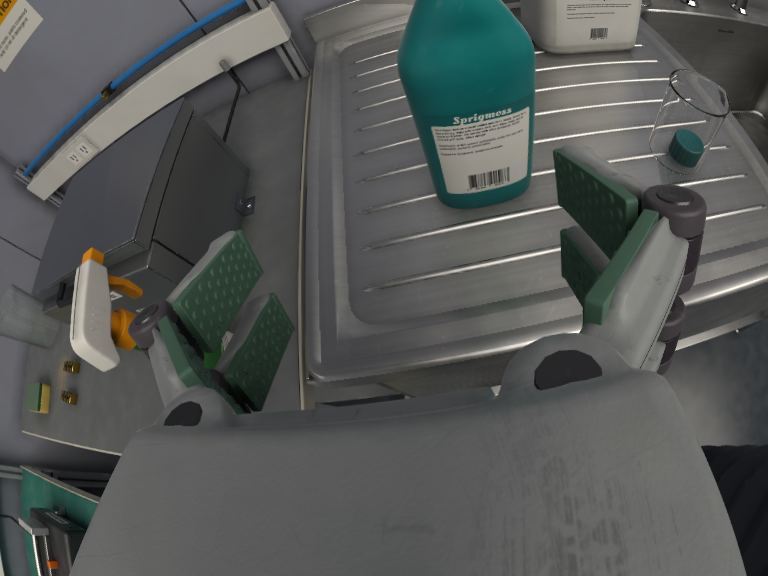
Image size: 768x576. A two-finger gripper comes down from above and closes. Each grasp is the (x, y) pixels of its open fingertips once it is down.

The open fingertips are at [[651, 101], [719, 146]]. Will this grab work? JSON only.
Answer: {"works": true}

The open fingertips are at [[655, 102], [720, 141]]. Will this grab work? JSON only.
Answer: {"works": true}

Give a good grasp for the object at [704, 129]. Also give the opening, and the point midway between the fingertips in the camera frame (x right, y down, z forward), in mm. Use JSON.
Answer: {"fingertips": [[647, 101], [719, 150]], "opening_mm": 88, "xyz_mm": [291, -159, 240]}

